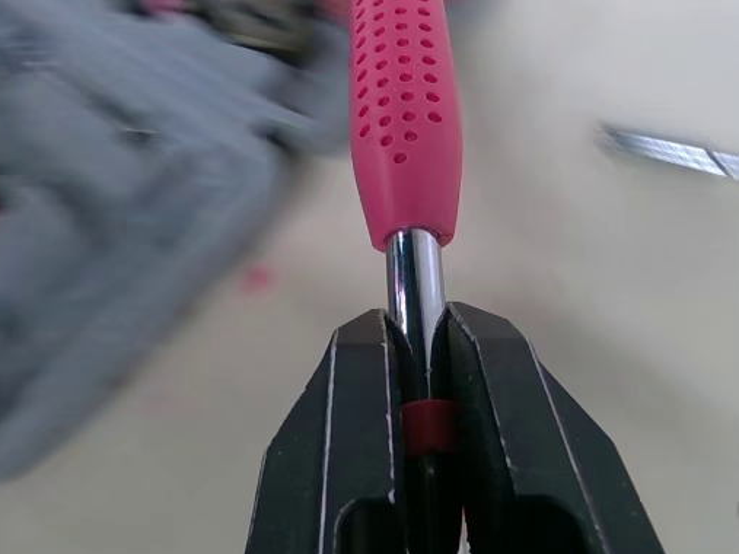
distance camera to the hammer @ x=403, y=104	104 millimeters.
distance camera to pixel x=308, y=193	172 millimeters.
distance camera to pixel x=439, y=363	84 millimeters.
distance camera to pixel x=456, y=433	75 millimeters.
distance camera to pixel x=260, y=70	182 millimeters.
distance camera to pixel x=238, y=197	157 millimeters.
